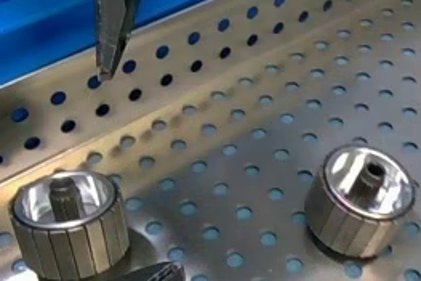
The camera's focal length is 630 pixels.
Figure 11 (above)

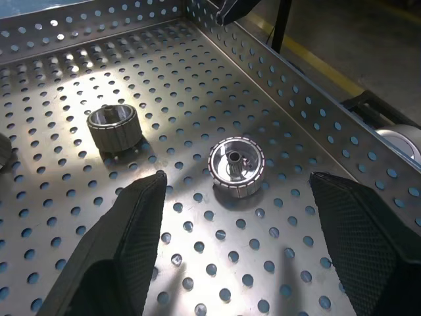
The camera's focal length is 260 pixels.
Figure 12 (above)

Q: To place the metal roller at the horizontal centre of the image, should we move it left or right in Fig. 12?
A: Right
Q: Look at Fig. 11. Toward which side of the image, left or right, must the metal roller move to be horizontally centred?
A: Right
